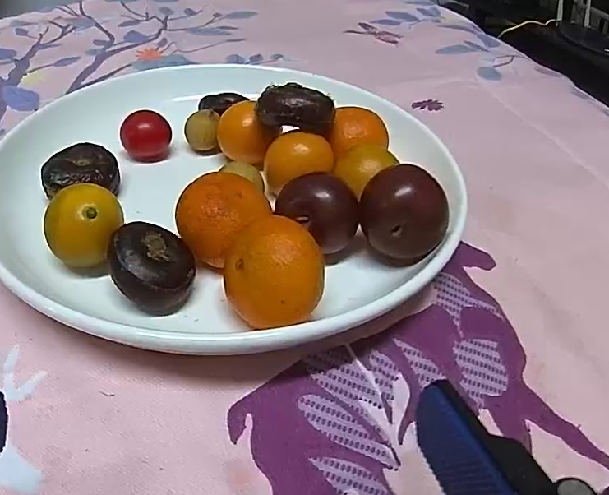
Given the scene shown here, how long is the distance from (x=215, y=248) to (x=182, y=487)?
0.319 feet

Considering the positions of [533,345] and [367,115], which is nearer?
[533,345]

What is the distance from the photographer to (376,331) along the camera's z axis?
0.701 feet

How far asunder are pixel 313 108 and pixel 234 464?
0.566 ft

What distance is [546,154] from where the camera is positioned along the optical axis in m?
0.35

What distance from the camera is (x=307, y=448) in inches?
6.74

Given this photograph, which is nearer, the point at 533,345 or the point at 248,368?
the point at 248,368

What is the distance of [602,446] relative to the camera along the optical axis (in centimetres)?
17.6

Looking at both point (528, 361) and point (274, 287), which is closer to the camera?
point (274, 287)

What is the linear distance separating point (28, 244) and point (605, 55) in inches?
44.20

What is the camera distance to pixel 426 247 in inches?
8.52

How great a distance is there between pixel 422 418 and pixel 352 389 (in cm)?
8.1

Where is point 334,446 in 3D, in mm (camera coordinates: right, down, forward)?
(13, 71, 173)

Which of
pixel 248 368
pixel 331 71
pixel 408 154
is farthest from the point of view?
pixel 331 71

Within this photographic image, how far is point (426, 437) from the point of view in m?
0.11

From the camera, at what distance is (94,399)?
0.17 m

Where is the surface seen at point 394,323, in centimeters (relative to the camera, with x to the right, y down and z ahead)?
(4.0, 3.3, 21.8)

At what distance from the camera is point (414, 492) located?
161mm

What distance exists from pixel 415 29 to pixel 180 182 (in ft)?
1.35

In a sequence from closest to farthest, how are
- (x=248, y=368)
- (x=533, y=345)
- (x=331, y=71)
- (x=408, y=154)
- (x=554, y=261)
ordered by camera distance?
(x=248, y=368)
(x=533, y=345)
(x=554, y=261)
(x=408, y=154)
(x=331, y=71)

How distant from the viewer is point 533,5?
1.08 metres

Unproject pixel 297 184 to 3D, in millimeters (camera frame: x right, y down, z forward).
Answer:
(-3, -28, 222)

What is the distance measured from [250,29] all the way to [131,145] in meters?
0.30
